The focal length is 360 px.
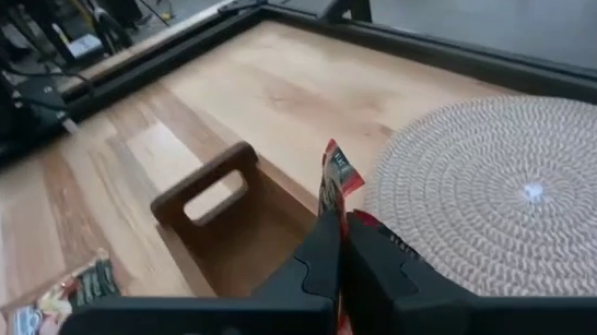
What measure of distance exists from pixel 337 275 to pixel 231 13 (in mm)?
569

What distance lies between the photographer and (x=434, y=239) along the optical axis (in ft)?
0.674

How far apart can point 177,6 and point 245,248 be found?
13.530 feet

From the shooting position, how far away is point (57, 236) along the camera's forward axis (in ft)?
0.993

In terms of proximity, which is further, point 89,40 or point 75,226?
point 89,40

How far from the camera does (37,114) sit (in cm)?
42.9

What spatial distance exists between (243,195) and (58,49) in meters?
3.667

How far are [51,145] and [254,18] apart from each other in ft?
1.061

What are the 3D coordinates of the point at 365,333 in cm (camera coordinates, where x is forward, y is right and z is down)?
(7.6, 1.4, 3.5)

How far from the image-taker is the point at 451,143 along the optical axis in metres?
0.255

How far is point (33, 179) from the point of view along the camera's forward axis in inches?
14.97

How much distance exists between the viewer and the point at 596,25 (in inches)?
74.61

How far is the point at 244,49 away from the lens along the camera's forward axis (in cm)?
48.6

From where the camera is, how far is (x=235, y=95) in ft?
1.310

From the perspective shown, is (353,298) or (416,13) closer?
(353,298)

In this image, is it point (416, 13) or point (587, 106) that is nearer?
point (587, 106)

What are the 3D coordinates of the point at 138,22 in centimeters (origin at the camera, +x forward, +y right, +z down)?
(331.6, -149.9, -136.2)

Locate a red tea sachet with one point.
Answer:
(335,178)
